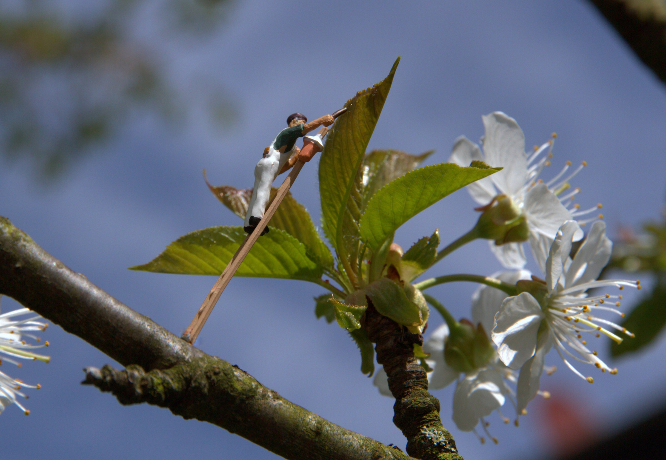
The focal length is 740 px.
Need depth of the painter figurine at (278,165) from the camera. 9.6 centimetres.
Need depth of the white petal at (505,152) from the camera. 12.4 centimetres.
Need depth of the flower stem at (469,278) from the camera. 11.4 centimetres.
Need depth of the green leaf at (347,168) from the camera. 10.1 centimetres.
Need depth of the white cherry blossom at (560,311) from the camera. 11.3 centimetres.
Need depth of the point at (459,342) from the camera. 12.0 centimetres.
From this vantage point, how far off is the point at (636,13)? 12.3 centimetres.
